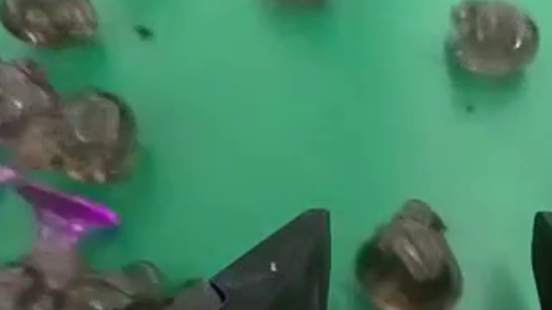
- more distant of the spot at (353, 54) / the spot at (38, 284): the spot at (353, 54)
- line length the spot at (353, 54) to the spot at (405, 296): 7 cm
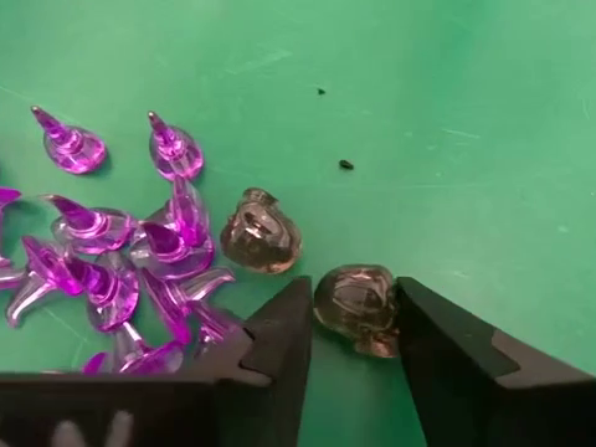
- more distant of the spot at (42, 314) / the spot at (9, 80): the spot at (9, 80)
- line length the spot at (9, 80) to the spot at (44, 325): 10 cm
